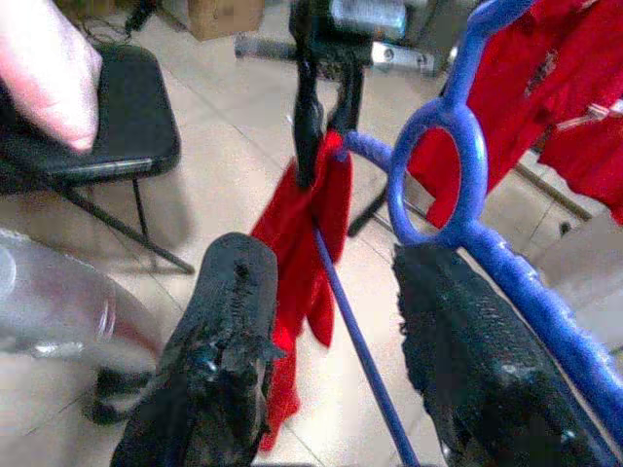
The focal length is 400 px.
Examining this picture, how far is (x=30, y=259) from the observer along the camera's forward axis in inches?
13.32

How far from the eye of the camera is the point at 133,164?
729 millimetres

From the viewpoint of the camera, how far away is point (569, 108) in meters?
0.75

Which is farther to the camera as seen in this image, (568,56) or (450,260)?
(568,56)

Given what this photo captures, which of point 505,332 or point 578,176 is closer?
point 505,332

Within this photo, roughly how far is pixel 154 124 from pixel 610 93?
0.86 m

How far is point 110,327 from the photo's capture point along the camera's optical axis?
1.411ft

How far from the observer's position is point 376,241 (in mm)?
1235

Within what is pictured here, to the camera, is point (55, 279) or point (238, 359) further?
point (55, 279)

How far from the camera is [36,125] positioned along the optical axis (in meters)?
0.67

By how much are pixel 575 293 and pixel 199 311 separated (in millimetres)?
1291

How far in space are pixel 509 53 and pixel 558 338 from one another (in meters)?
1.05

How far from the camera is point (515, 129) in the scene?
85.7cm

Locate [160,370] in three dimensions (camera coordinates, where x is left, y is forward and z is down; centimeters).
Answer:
(2.5, 6.4, 2.3)

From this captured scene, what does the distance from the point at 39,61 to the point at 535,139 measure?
95.0 centimetres

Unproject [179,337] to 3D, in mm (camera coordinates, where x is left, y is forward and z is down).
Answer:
(23, 66, 18)

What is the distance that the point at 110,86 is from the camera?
2.703ft
